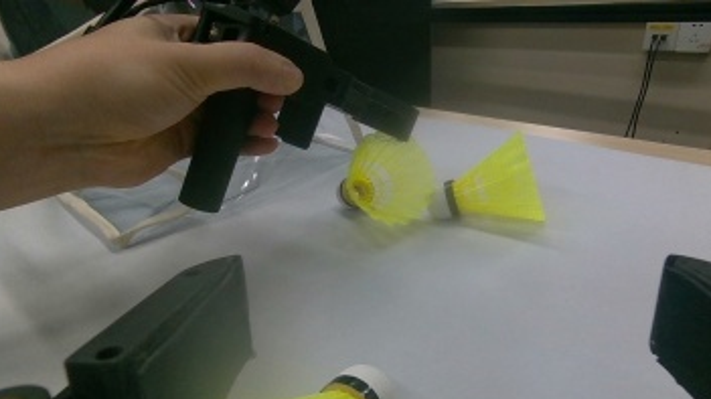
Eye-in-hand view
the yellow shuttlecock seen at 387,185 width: 0.059 metres
